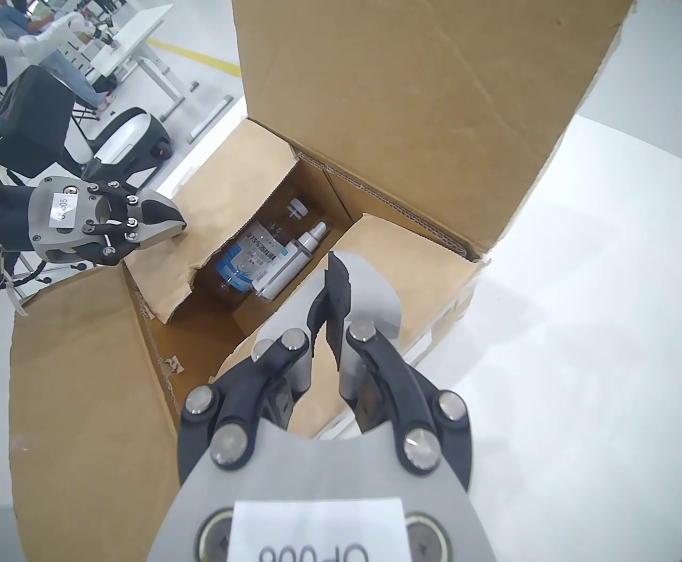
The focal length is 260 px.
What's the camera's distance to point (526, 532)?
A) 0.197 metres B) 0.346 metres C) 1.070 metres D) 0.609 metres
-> A) 0.197 metres
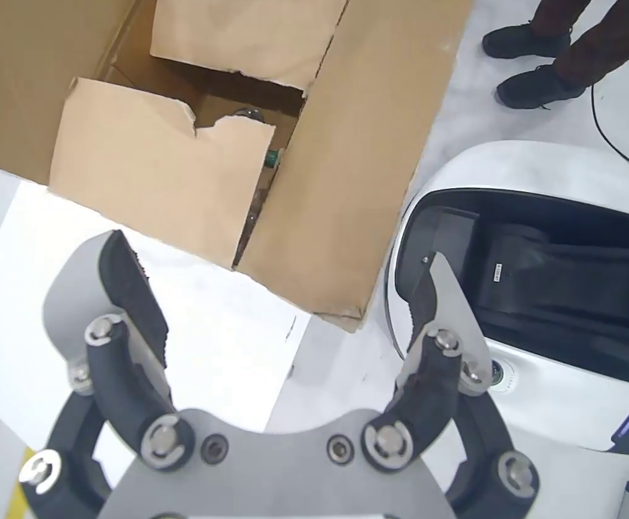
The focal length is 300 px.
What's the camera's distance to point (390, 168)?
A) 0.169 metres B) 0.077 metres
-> A) 0.169 metres
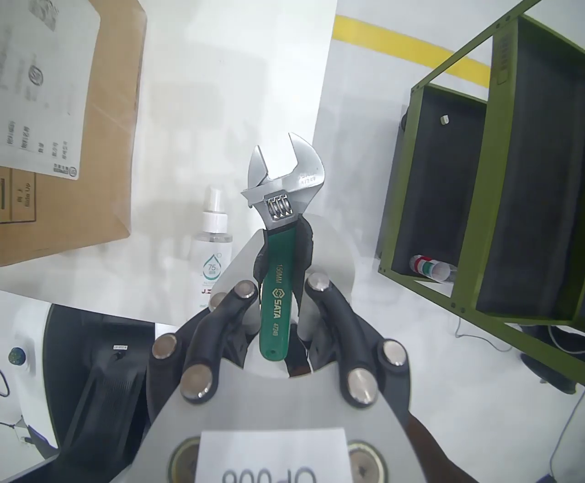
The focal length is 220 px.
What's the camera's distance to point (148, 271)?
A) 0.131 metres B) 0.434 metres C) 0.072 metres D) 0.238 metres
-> D) 0.238 metres
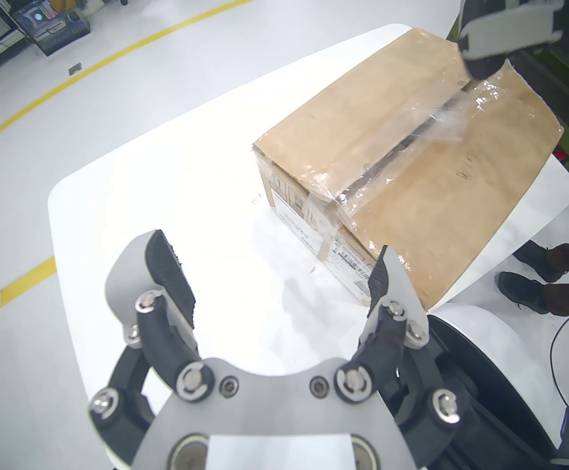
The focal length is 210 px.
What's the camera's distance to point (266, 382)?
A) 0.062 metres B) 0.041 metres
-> A) 0.062 metres
